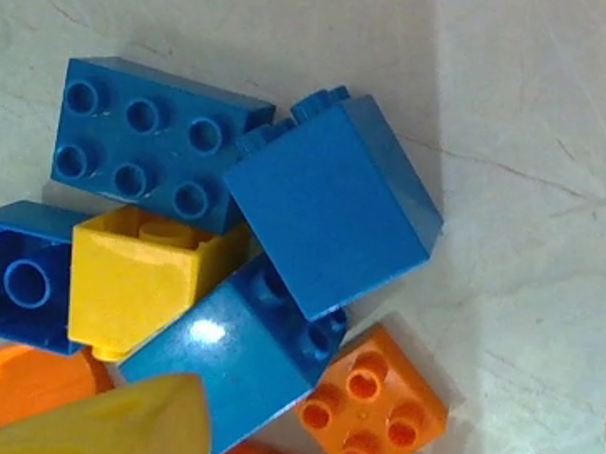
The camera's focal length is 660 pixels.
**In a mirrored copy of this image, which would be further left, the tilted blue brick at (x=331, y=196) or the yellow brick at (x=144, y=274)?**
The tilted blue brick

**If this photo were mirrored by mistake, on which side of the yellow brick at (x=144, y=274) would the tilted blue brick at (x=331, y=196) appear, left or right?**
Left

